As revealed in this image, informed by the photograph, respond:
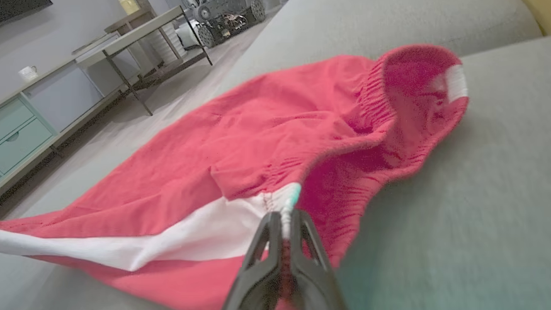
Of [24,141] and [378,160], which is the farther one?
[24,141]

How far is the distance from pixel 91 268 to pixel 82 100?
2.517 m

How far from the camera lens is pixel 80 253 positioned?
0.665 ft

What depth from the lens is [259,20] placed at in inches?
126.85

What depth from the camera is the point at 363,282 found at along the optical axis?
0.135m

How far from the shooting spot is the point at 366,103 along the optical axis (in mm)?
187

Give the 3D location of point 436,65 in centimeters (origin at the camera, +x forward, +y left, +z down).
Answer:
(19.1, -9.6, -5.3)

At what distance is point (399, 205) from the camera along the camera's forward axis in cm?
16.1

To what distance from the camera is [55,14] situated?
2.611 meters

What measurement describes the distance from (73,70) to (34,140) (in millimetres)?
603

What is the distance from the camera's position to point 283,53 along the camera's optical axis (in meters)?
0.592

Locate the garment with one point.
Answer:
[257, 133]

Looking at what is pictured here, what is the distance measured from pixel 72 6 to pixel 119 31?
0.410 metres

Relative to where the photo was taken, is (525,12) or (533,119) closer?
(533,119)

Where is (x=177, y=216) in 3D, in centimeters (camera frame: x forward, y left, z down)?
(19.4, 6.2, 3.9)

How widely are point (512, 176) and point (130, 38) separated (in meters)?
2.210

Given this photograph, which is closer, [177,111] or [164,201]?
[164,201]

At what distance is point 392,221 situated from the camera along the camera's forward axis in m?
0.155
